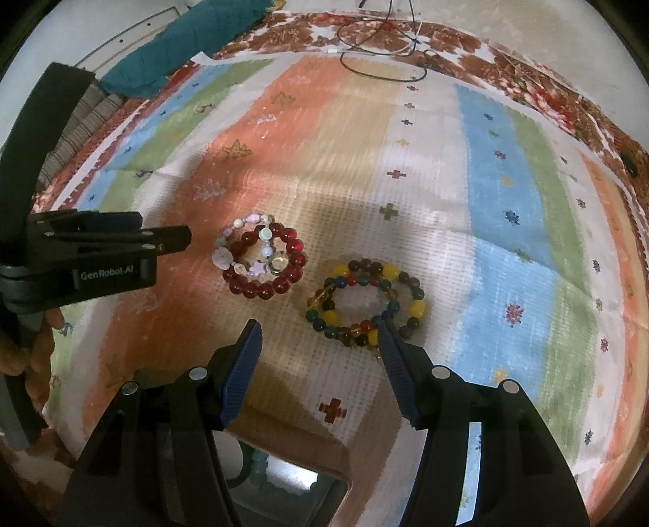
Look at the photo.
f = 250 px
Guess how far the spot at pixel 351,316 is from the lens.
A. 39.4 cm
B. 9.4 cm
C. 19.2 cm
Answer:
C
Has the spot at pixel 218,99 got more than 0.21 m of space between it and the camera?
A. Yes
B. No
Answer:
A
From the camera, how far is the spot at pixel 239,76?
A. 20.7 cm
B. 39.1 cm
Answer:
B
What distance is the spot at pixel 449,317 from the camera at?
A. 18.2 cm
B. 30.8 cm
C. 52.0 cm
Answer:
A
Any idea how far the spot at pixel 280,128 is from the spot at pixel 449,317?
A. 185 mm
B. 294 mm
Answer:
B
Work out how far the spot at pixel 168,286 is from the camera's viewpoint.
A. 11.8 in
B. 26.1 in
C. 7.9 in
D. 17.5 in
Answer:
C
